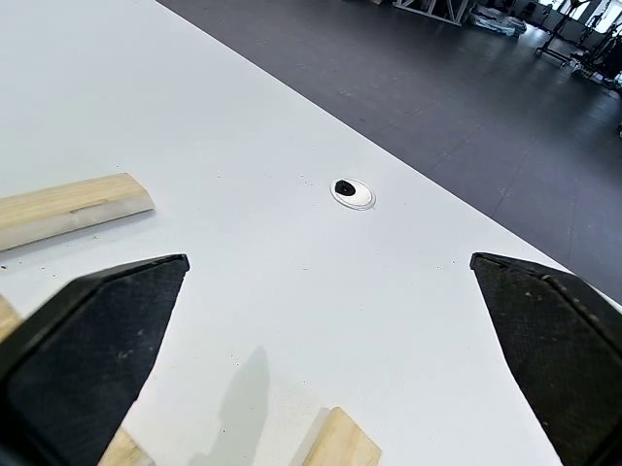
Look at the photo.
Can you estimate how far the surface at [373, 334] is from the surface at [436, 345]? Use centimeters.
5.6 cm
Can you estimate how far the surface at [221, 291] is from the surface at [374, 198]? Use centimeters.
21.7 cm
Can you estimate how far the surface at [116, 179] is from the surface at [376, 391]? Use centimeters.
27.4 cm
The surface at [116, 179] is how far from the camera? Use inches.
10.0 in
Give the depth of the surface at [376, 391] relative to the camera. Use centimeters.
21.2 cm
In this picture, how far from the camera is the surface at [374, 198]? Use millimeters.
363 mm
